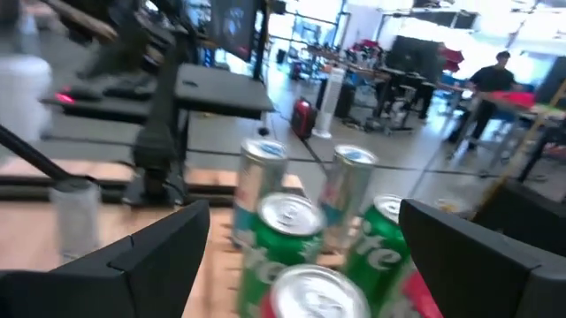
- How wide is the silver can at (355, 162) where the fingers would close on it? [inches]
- Close to 2.0 in.
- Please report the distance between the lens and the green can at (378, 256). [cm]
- The camera is 26.9 cm from the green can at (378, 256).
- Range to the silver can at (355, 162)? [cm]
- Around 34.2 cm.
